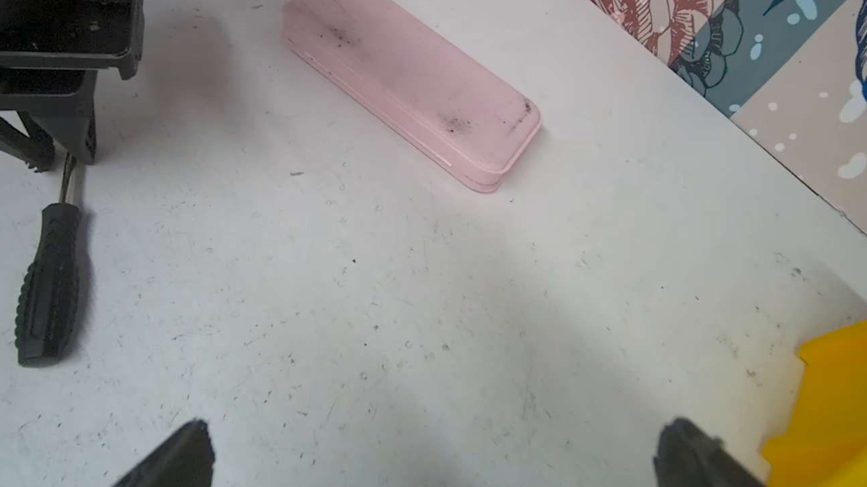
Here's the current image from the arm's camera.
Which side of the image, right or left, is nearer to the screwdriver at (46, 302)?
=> left
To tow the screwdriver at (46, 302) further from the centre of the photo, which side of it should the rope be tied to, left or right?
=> left
